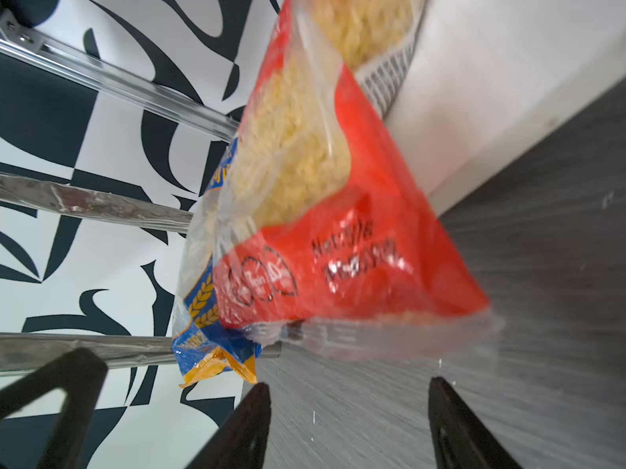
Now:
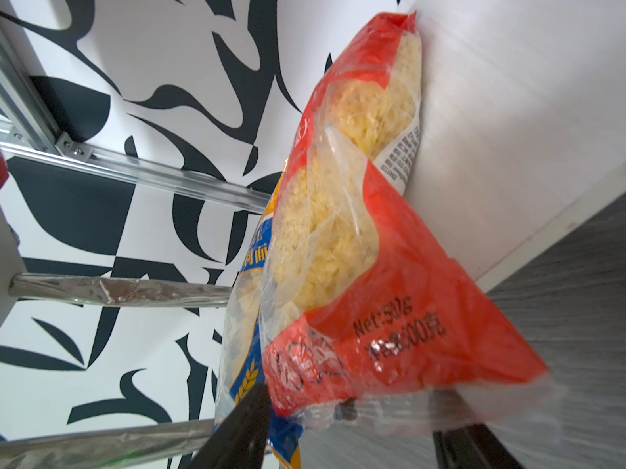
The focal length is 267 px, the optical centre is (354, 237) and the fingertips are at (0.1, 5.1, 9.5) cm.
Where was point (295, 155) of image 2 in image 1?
[269, 56]
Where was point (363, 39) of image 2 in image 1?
out of view
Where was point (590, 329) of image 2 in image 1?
[547, 257]
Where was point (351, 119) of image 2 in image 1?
[331, 11]
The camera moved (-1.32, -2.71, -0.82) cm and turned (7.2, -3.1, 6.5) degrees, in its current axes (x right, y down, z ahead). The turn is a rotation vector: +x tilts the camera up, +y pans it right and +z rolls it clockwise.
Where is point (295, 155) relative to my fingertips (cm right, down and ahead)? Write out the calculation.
Match in image 1: (269, 56)
Lens distortion: small, but non-square pixels can throw off triangulation
Depth ≈ 16.7 cm
Right of the camera ≈ -3.7 cm
Down from the camera ≈ -4.8 cm
From the fingertips = (right, down, depth) - fingertips = (-3.7, -4.8, 16.7) - (0.1, 5.1, 9.5) = (-3.8, -9.9, 7.2) cm
Between the fingers? no
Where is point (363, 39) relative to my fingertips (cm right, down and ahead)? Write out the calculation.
Match in image 1: out of view, so can't triangulate
Depth ≈ 15.1 cm
Right of the camera ≈ 0.5 cm
Down from the camera ≈ -10.5 cm
From the fingertips = (right, down, depth) - fingertips = (0.5, -10.5, 15.1) - (0.1, 5.1, 9.5) = (0.4, -15.6, 5.6) cm
Between the fingers? no
